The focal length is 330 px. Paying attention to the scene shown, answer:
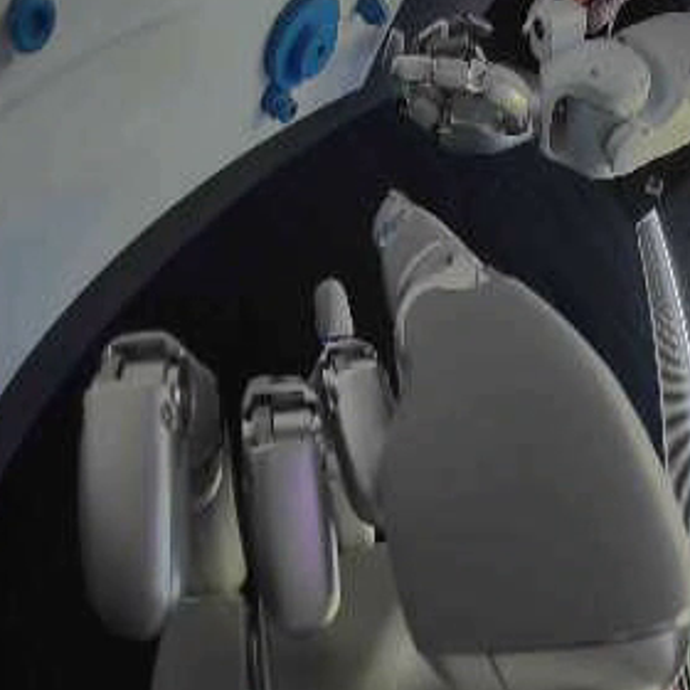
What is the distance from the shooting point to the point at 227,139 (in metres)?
0.222

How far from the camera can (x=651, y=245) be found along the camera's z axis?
1.758m

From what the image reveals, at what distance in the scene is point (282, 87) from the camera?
8.11 inches

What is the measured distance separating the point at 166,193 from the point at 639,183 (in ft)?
10.186

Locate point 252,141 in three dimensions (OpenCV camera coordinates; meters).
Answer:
(-0.080, -0.129, 0.251)

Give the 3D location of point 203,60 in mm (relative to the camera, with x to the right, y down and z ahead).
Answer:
(-83, -119, 151)

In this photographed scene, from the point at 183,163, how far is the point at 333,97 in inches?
7.38

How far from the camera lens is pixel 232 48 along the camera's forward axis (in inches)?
6.35

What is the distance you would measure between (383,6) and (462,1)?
0.310 metres

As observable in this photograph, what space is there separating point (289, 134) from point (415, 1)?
19.0 cm

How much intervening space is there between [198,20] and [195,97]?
4.1 cm

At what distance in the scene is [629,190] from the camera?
1914mm

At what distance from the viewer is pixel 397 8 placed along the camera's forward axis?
265 millimetres

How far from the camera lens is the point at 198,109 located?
0.576ft

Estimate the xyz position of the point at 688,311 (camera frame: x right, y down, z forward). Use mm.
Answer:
(2068, -172, 1291)

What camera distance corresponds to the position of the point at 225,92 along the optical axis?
7.26 inches

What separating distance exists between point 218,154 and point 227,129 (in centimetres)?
1.7

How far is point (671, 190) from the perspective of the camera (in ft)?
5.518
